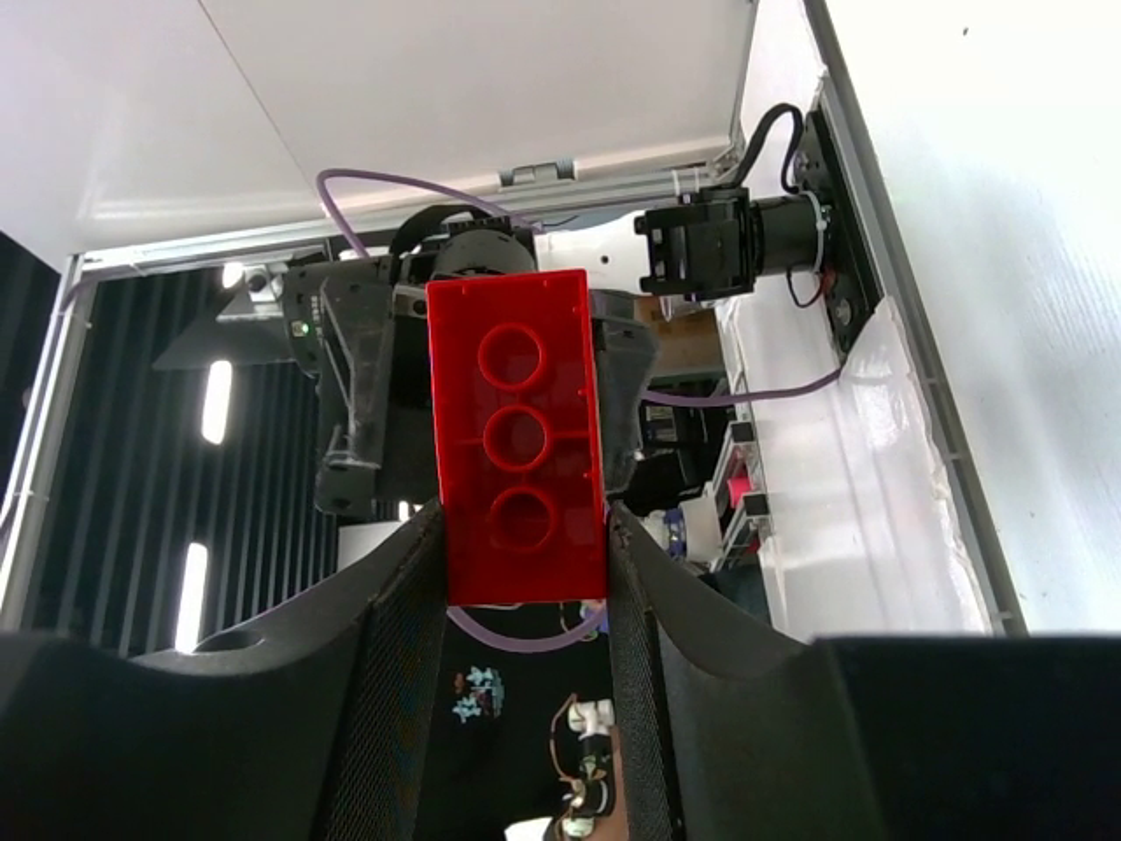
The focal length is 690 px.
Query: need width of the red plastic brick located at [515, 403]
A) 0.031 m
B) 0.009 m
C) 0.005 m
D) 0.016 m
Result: A)
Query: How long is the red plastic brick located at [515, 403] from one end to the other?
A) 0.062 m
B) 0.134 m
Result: A)
